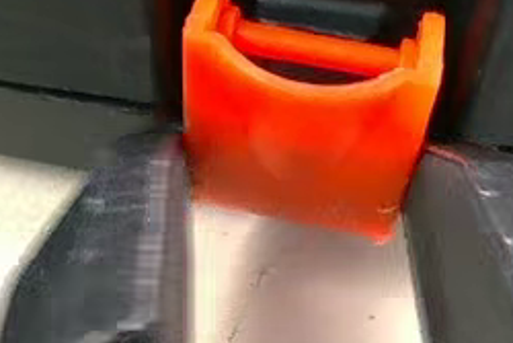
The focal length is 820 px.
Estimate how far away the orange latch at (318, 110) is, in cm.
9.3
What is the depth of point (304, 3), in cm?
9.9
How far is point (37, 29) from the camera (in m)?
0.100
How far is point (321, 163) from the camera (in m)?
0.097
